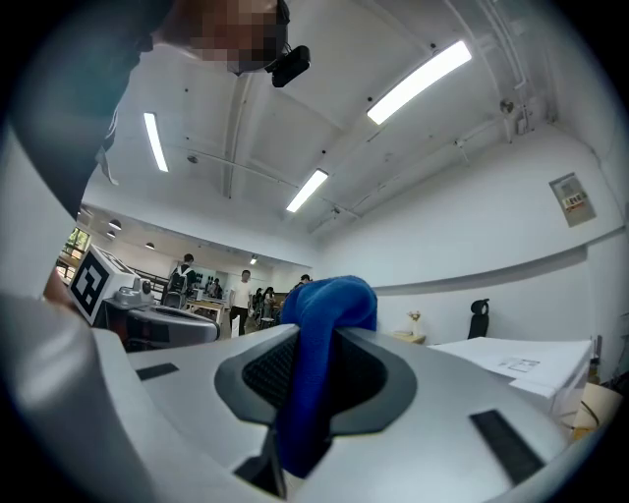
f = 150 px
(1) Report the point-to-point distance between the surface at (349, 245) and the surface at (340, 212). (in meters) Return JSON.
Solution: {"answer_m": 0.78}
(2) In this photo, does the cloth lie less than 0.04 meters from the point the shot was taken from? Return JSON.
Solution: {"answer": false}
